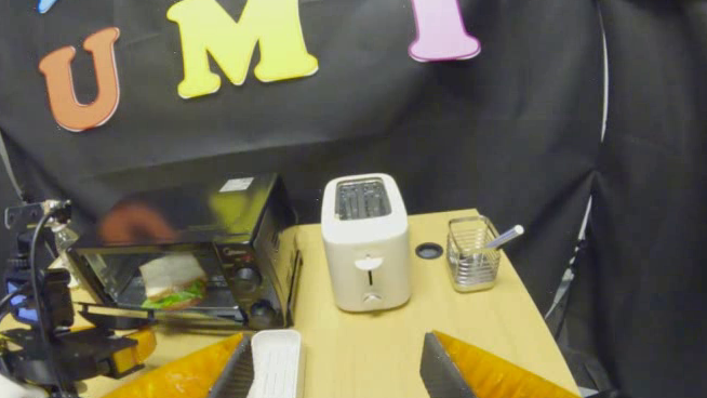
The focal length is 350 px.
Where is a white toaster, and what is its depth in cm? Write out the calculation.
Location: (367, 253)
Edge pixels: (326, 249), (408, 238)
Span in pixels = sqrt((408 - 326)^2 + (249 - 238)^2) = 83 px
Real span ≈ 11.7 cm
Depth = focal length * real span / span in pixels = 350 * 11.7 / 83 = 49.3 cm
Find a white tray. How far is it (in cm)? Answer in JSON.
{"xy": [276, 376], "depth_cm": 40.6}
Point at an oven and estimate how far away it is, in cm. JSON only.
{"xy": [191, 247], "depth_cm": 42.9}
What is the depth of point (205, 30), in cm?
72.8
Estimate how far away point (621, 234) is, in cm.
65.2
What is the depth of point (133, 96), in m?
0.79
